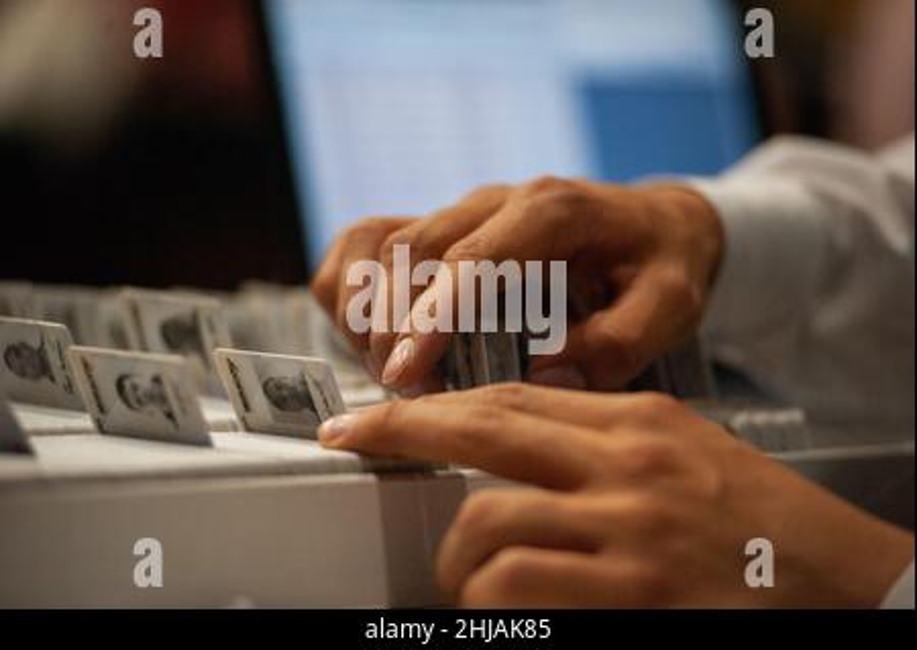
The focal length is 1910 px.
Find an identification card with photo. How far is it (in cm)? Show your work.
Pixel: (141, 396)
Edge pixels: (72, 363), (206, 426)
Apparent size = √((206 - 72)² + (426 - 363)²) = 148 px
True size ≈ 8.2 cm
Distance = focal length · true size / apparent size = 1910 · 8.2 / 148 = 105.8 cm
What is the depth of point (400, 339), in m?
1.166
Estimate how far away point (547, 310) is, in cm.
130.9
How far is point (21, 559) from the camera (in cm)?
96.5
